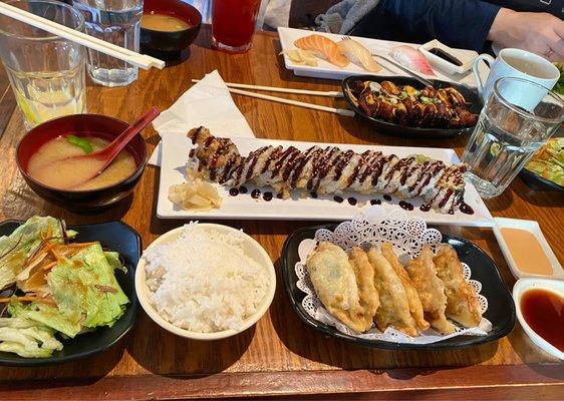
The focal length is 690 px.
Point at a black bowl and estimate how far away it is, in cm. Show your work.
Location: (464, 253)
Endpoints: (283, 279), (514, 305)
Size in the image = sqrt((514 - 283)^2 + (305 - 279)^2) = 232 px
Real size: about 21.3 cm
Distance = focal length * real size / size in the image = 690 * 21.3 / 232 = 63.3 cm
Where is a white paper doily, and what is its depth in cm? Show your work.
Location: (405, 250)
Endpoints: (303, 240), (486, 308)
Size in the image = sqrt((486 - 303)^2 + (308 - 240)^2) = 195 px
Real size: about 18.5 cm
Distance = focal length * real size / size in the image = 690 * 18.5 / 195 = 65.5 cm
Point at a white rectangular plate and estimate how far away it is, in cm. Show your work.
Location: (298, 202)
Endpoints: (160, 180), (482, 202)
Size in the image = sqrt((482 - 160)^2 + (202 - 180)^2) = 323 px
Real size: about 32.6 cm
Distance = focal length * real size / size in the image = 690 * 32.6 / 323 = 69.6 cm
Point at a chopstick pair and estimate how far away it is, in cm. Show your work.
Location: (288, 101)
Endpoints: (192, 81), (352, 111)
Size in the image = sqrt((352 - 192)^2 + (111 - 81)^2) = 163 px
Real size: about 20.1 cm
Distance = focal length * real size / size in the image = 690 * 20.1 / 163 = 85.1 cm
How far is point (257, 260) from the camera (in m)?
0.600
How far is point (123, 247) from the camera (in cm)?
59.5
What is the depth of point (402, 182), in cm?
72.2
